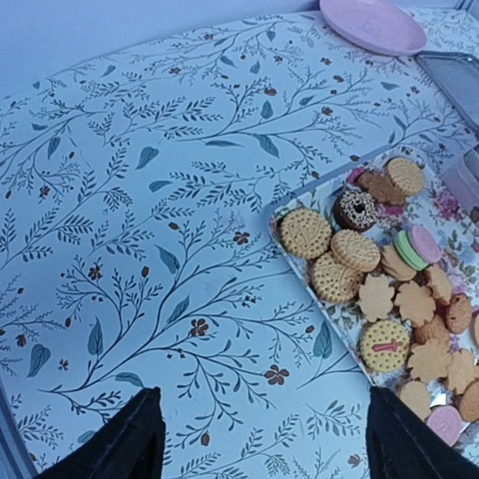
[request] sideways offset the golden cookie at column 354, row 249 vs gripper
No need to be exact. Write numbers in words.
[reply] right eight centimetres
[request] Project the fingertip-to-golden cookie at column 354, row 249 vector onto the approach axis: how long is it? No need to be exact. Write numbers in words.
[reply] twenty centimetres
